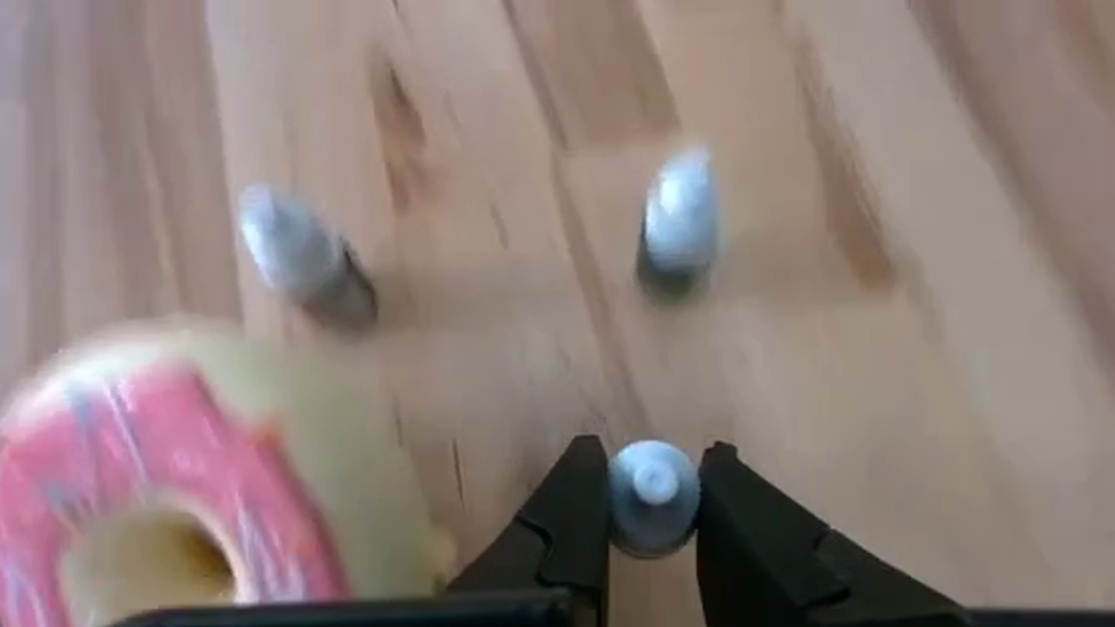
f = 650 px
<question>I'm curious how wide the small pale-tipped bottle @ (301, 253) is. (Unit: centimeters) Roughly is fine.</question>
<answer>2 centimeters</answer>
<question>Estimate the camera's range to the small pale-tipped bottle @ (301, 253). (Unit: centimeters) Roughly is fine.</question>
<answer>14 centimeters</answer>
